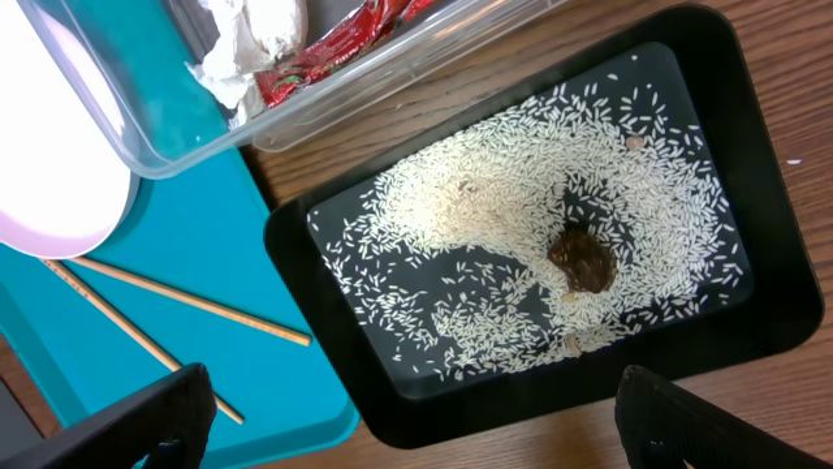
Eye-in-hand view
- Quick one: is the black tray seen at (762, 326) under 16 inches wide? Reply YES or NO.
- YES
- What's the end-to-end length of the black tray seen at (762, 326)?
- roughly 11.1 inches
